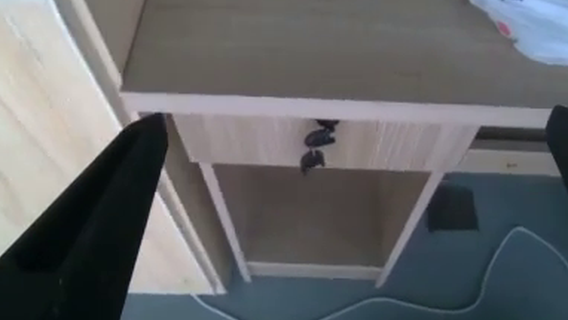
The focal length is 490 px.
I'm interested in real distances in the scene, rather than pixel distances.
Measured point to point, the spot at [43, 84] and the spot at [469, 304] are 936mm apart.
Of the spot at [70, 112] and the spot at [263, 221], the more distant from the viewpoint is the spot at [263, 221].
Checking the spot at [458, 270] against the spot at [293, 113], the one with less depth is the spot at [293, 113].
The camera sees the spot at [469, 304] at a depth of 1035mm.
